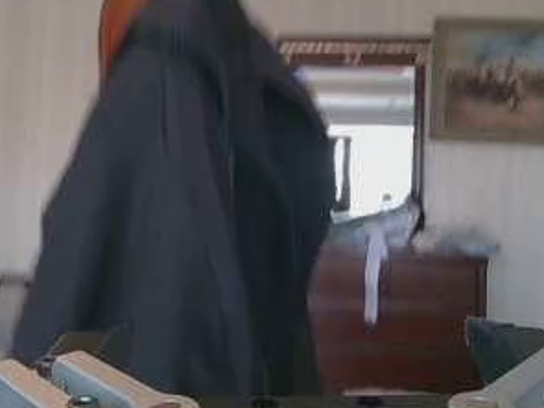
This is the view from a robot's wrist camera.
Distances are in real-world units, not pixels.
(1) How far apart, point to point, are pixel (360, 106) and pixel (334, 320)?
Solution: about 1.10 m
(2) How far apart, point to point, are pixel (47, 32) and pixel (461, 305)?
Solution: about 2.52 m
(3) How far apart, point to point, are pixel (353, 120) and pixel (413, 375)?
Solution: about 1.26 m
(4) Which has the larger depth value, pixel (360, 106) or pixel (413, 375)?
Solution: pixel (360, 106)
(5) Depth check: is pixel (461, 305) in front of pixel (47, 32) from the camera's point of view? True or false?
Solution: true
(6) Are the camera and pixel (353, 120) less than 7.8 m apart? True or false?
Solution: true
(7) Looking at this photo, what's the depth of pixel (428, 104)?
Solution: about 3.60 m
